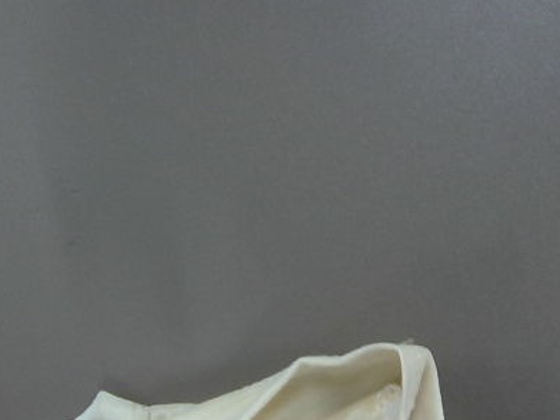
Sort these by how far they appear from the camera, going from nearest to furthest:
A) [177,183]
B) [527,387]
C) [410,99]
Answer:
[527,387], [410,99], [177,183]

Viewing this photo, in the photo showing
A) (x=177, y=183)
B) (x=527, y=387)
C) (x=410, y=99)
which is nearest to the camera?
(x=527, y=387)

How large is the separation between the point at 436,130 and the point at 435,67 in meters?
0.023

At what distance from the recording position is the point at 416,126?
0.770 ft

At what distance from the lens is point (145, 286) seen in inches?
10.21

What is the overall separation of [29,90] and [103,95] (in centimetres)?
3.5

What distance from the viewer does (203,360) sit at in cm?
24.8

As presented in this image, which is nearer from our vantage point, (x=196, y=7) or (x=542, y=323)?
(x=542, y=323)

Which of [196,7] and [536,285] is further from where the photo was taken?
[196,7]

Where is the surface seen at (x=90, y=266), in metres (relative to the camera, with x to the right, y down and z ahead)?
(-0.075, 0.022, 0.267)

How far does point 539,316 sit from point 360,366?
0.063m

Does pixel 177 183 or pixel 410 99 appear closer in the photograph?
pixel 410 99

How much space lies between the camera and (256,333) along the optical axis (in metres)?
0.244

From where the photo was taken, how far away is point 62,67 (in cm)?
28.0

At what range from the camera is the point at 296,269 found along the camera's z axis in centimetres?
24.3

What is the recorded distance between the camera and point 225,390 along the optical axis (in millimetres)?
244

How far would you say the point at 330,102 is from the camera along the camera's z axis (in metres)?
0.245

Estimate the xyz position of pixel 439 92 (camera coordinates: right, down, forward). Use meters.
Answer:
(0.057, -0.042, 0.233)

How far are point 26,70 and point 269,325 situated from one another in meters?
0.151

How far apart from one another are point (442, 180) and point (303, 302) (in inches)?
2.60

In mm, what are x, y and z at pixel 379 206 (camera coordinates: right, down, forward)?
(36, -1, 236)

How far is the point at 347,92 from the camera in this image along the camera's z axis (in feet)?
0.798

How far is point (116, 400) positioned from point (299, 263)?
0.286 ft
